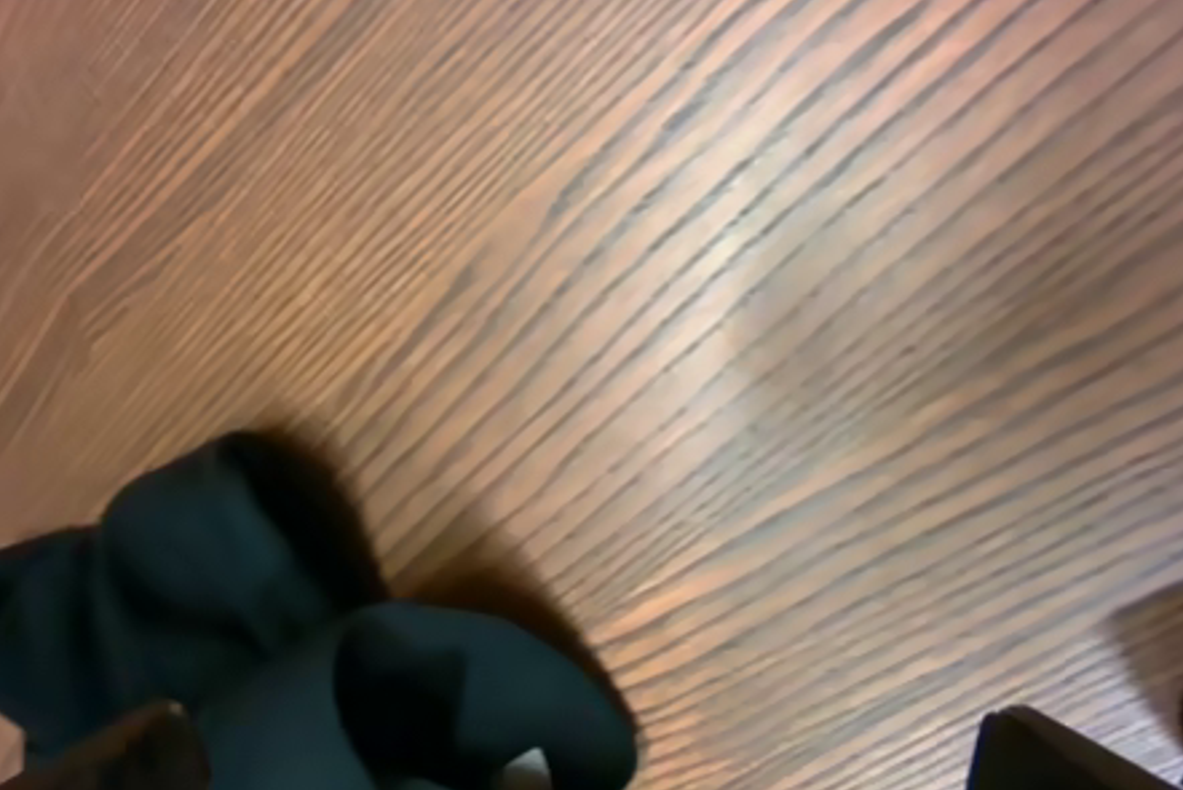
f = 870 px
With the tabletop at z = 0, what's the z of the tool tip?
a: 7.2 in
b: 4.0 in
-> a: 7.2 in
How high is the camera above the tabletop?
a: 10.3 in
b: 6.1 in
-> a: 10.3 in
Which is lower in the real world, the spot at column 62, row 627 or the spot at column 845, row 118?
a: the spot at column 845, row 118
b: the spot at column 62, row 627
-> a: the spot at column 845, row 118
